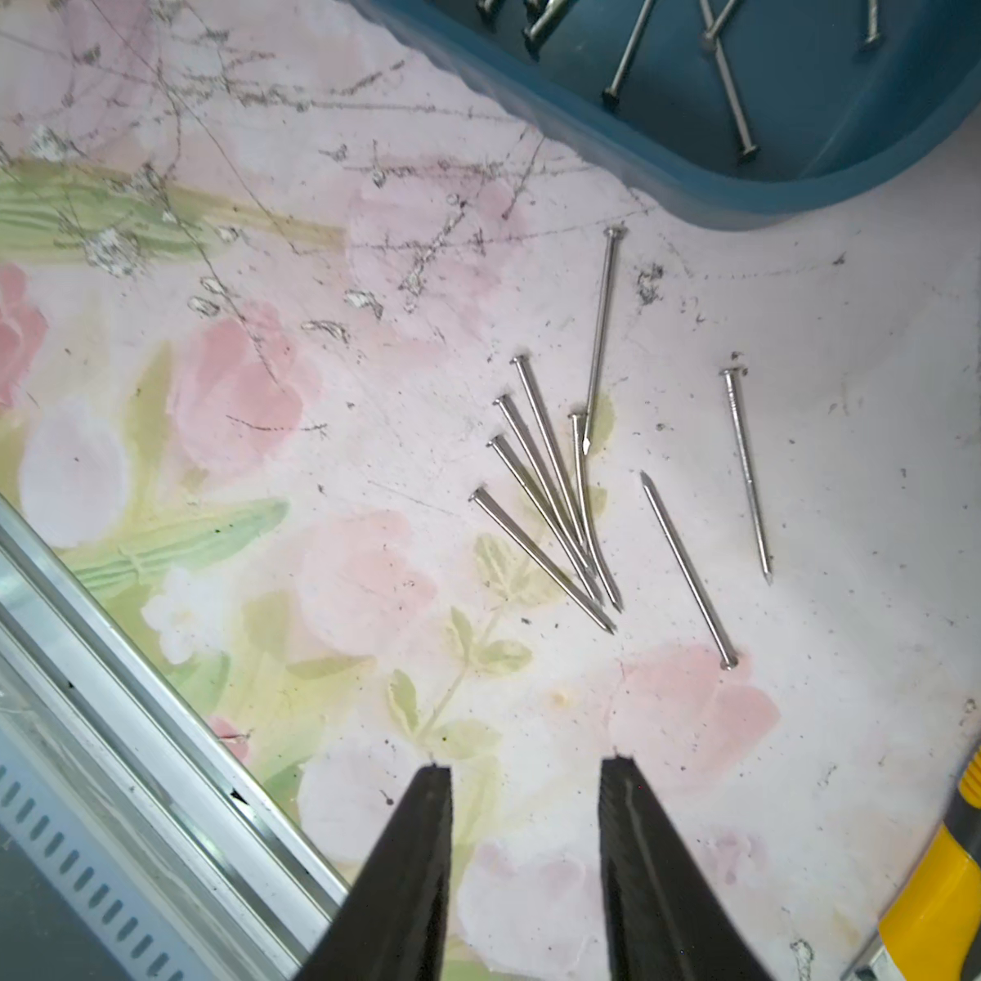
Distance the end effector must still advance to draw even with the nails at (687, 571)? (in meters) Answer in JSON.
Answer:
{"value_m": 0.108}
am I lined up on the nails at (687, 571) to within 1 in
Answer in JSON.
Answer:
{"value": false}
